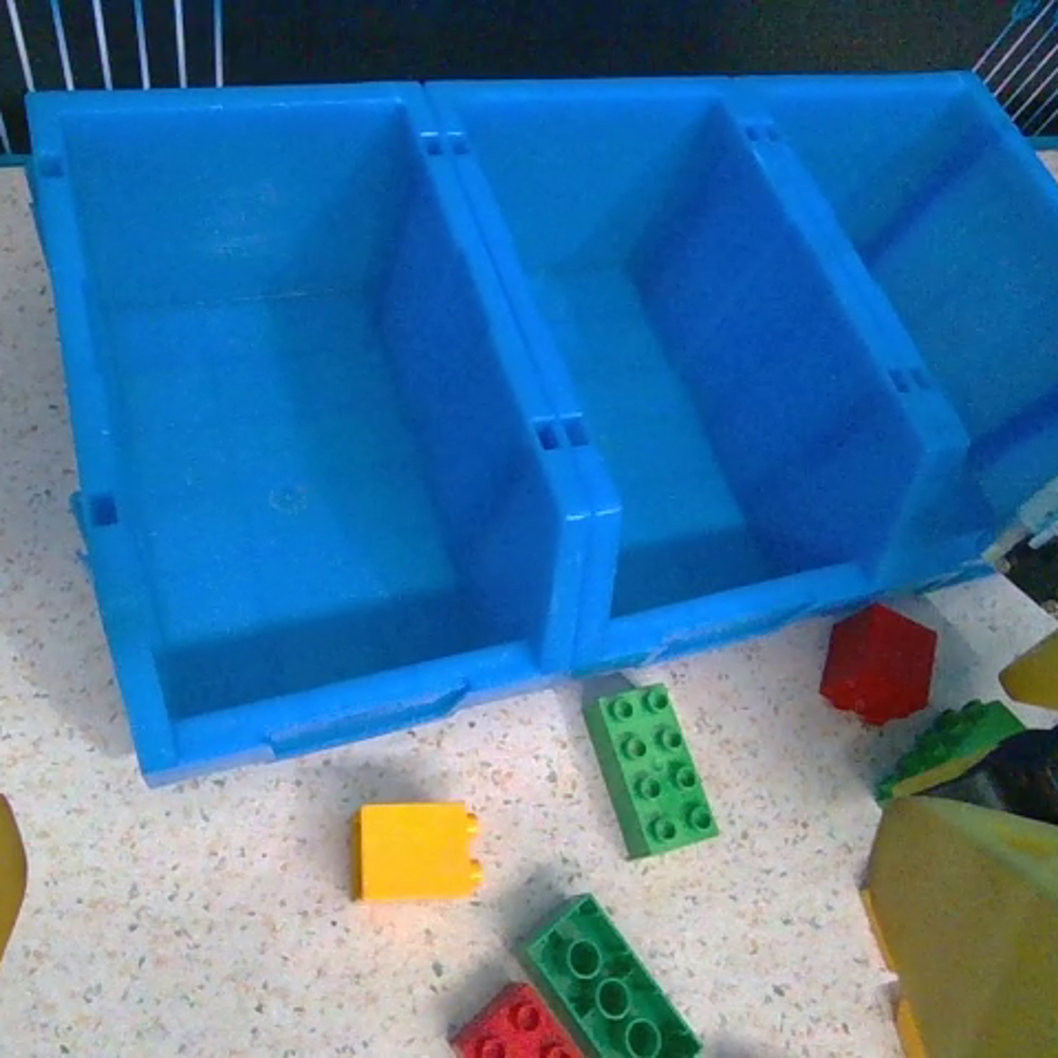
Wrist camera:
Query: i need the depth for the yellow brick
I need it in centimetres. Answer in a sentence.
Result: The camera sees the yellow brick at a depth of 30.1 cm.
Query: Give your best guess for how wide the yellow brick is. I need it in centimetres. Answer in a sentence.
Result: To grasp the yellow brick, the gripper must open about 4.4 cm.
